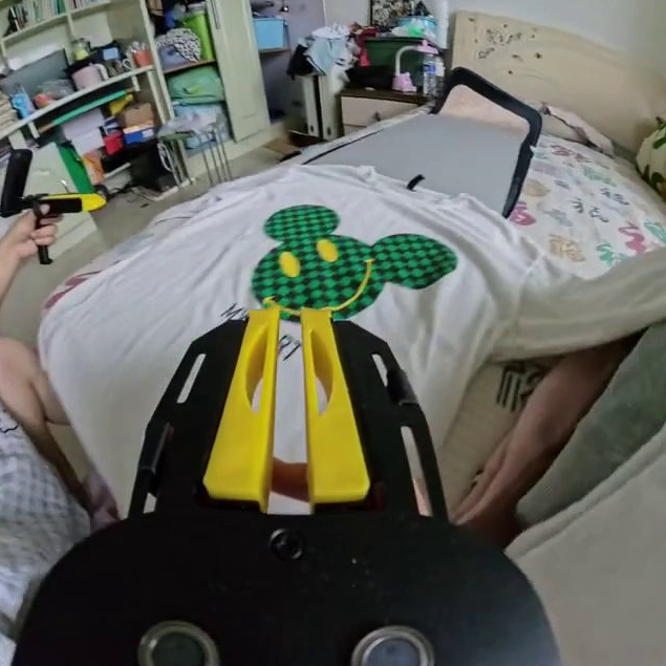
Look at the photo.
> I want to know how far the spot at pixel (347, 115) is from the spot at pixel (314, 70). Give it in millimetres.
412 millimetres
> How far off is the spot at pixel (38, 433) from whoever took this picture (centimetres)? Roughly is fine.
38 centimetres
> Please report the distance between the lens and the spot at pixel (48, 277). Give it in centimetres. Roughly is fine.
130 centimetres
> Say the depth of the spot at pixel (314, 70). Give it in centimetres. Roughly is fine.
151 centimetres
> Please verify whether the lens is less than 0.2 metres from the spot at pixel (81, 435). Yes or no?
No
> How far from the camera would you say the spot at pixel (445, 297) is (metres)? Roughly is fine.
0.35 metres
